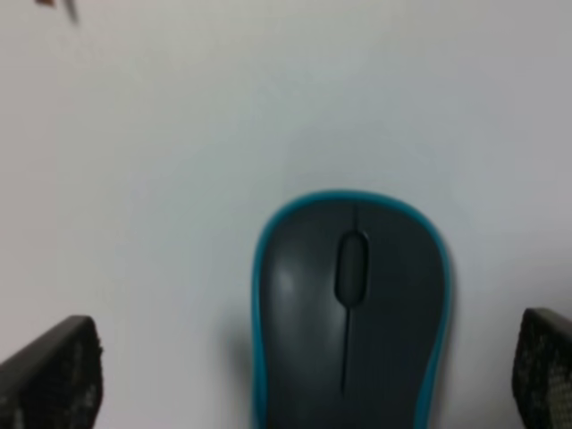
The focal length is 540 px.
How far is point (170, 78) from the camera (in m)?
0.17
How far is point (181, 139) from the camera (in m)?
0.17
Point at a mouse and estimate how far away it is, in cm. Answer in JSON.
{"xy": [352, 276], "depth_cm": 15.0}
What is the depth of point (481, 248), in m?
0.17
